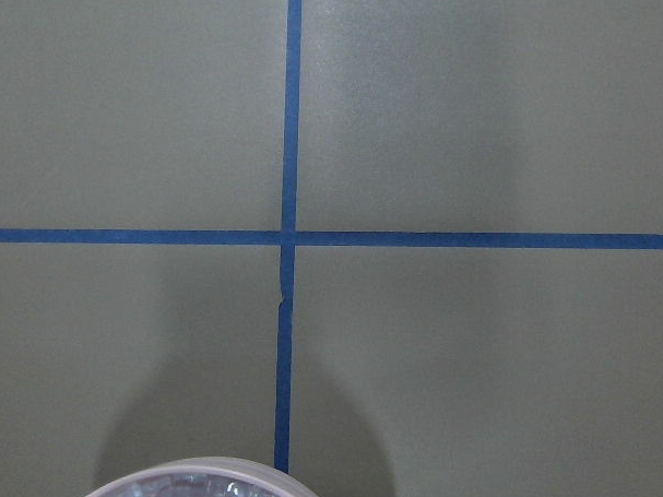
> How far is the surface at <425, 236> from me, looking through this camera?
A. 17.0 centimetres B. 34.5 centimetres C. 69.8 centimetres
B
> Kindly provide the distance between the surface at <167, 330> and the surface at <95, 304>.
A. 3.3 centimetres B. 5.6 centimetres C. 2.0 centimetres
B
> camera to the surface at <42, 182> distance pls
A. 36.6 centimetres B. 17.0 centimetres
A
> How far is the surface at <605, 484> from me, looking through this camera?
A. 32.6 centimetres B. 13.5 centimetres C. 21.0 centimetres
A
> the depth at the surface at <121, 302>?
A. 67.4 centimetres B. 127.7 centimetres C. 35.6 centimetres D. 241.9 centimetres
C
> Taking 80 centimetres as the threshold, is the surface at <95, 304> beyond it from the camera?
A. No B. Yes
A
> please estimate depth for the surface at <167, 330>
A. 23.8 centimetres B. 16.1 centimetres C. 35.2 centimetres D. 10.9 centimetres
C
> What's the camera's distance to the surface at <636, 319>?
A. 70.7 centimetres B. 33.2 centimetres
B
